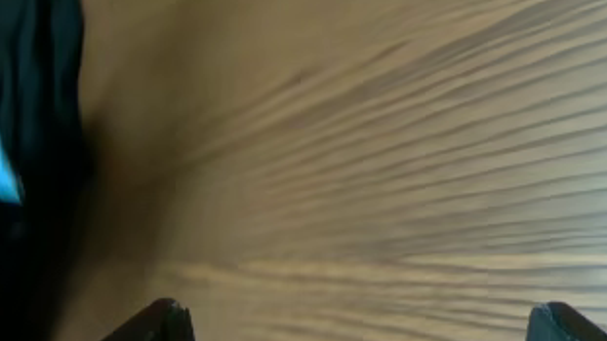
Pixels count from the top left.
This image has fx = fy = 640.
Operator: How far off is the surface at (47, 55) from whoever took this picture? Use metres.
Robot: 0.636m or so.
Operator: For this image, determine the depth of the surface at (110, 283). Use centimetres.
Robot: That's 55.0cm.
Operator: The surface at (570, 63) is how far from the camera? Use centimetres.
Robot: It's roughly 28.1cm from the lens.
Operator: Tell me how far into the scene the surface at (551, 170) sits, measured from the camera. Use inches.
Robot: 11.3in.
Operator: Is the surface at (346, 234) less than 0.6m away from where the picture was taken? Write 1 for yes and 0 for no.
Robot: 1
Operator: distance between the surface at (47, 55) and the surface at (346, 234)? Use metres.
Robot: I'd say 0.411m.
